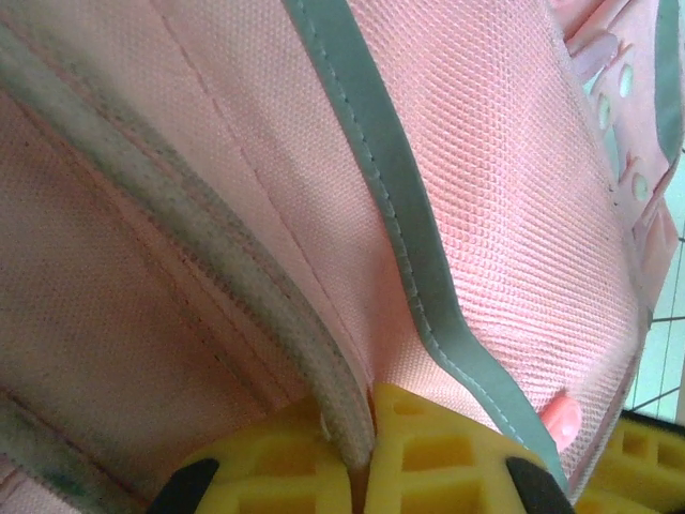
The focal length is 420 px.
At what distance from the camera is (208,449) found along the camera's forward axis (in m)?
0.067

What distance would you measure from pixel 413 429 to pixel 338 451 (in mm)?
15

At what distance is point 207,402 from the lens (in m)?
0.083

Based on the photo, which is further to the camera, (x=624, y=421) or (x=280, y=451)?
(x=624, y=421)

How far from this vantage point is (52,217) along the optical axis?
0.068 meters

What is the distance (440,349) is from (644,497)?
112 mm

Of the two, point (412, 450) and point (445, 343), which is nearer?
point (412, 450)

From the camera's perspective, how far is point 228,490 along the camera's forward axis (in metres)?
0.057

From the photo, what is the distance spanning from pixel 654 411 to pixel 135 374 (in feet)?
2.104

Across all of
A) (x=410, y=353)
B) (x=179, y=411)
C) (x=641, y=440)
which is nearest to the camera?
(x=179, y=411)

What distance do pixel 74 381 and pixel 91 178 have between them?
3.4 centimetres

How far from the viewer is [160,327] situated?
0.256 feet

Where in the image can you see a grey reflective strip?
(396, 225)

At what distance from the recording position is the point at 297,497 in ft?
0.190

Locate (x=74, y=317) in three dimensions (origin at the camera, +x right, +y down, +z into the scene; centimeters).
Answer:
(-4.5, 1.0, 7.1)

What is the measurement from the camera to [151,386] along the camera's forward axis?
78 mm

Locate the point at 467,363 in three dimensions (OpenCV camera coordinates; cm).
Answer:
(3.4, 2.8, 11.3)

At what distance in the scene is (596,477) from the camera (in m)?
0.158
